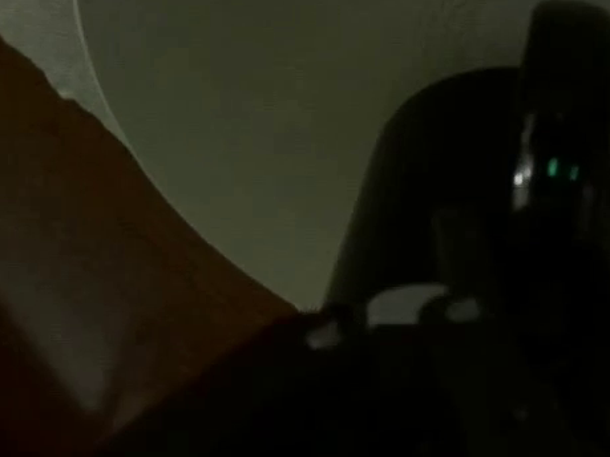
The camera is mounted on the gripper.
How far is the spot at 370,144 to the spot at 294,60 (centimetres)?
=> Approx. 3.5 centimeters.
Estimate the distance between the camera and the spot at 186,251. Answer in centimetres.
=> Approx. 35.2 centimeters.
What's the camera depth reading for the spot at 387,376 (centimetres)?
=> Approx. 12.3 centimeters.
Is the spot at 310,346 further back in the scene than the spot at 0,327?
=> No.
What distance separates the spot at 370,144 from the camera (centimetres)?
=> Approx. 26.8 centimeters.
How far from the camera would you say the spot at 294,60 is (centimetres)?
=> Approx. 24.8 centimeters.
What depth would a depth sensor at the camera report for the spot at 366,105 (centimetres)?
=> Approx. 25.7 centimeters.
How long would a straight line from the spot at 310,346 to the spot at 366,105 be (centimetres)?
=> Approx. 14.8 centimeters.
